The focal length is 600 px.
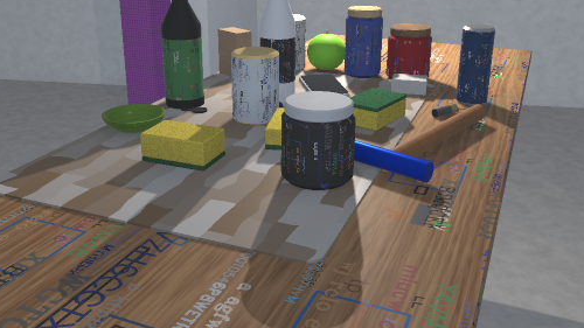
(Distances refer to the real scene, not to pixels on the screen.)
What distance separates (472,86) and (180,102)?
49.4 centimetres

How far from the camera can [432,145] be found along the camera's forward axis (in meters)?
0.820

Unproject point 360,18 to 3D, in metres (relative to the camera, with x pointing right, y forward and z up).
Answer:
(0.133, 1.139, 0.283)

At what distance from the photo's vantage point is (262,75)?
886mm

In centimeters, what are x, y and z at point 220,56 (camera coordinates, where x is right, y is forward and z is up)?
(-14.6, 120.1, 21.9)

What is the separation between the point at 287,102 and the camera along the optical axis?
70.0cm

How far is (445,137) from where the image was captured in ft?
2.773

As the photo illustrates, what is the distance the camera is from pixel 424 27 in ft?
3.761

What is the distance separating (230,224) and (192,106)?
16.15 inches

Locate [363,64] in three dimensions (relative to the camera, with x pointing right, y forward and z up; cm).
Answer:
(14.2, 116.8, 19.6)

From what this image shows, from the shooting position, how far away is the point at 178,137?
2.498ft

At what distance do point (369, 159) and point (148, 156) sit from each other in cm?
28.7

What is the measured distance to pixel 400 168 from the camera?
0.738 metres

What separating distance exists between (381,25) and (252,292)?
763 mm

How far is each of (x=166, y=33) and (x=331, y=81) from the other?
0.336 meters

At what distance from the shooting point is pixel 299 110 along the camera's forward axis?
0.677 metres

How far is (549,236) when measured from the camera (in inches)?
98.38
